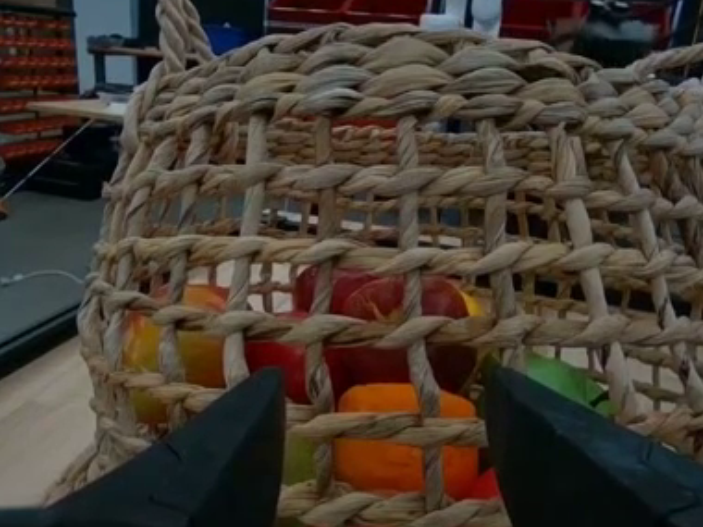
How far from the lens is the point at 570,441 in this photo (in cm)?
7.6

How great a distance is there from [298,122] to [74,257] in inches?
131.10

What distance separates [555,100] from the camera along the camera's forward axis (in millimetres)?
166

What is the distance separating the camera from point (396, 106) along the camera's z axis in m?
0.169

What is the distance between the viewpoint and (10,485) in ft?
1.110

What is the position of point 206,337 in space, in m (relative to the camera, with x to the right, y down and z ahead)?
(-0.043, 0.022, 0.174)

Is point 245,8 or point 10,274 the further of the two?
point 245,8

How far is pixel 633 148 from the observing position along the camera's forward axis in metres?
0.170

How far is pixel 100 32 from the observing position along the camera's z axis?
5.035 meters

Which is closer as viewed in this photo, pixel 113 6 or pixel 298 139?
pixel 298 139

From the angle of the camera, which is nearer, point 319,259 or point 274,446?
point 274,446

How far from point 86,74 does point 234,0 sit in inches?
53.24

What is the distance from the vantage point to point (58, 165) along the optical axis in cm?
427.3

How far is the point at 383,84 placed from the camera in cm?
17.3

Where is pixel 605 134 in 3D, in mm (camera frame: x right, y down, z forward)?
(69, -35, 164)

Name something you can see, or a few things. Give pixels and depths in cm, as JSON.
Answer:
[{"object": "storage bins", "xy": [4, 60], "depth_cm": 423.6}]

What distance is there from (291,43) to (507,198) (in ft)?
0.277

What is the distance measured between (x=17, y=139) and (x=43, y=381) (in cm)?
455.6
